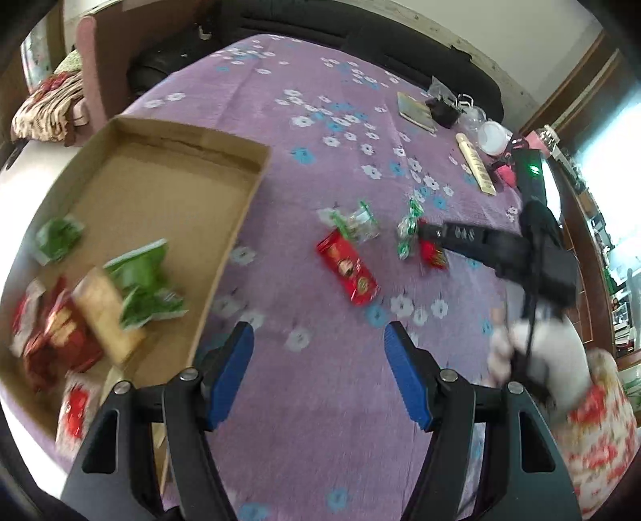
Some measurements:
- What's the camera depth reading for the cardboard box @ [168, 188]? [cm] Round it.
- 19cm
